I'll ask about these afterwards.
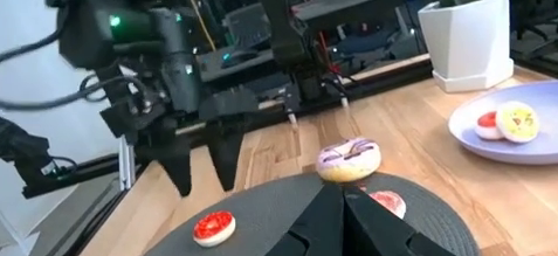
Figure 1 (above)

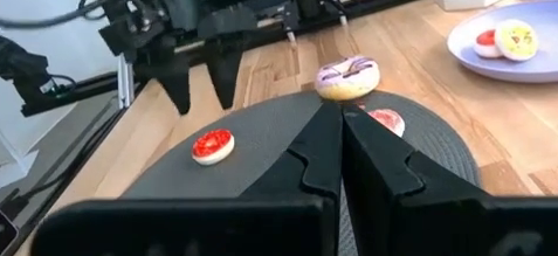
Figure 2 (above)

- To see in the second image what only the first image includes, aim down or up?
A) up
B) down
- A
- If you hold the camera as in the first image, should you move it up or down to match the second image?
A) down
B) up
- A
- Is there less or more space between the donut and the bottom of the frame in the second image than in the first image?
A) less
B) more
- B
